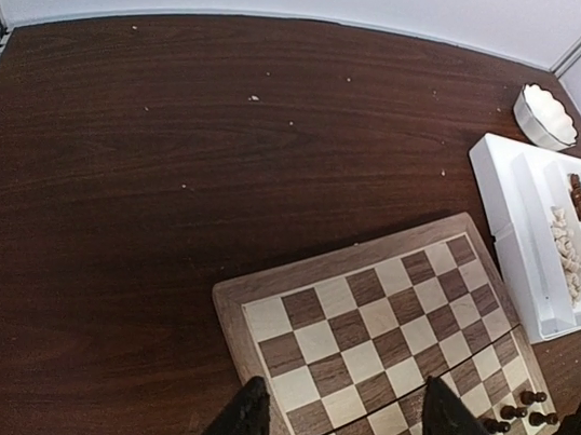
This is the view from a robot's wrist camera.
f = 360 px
How far ahead of your fingertips is the checkered wooden board located at x=349, y=341, counting only the way the gripper faces? Use inches.
=> 6.1
How far should the hand move laterally to line up with the checkered wooden board located at x=349, y=341? Use inches.
=> 0.1 right
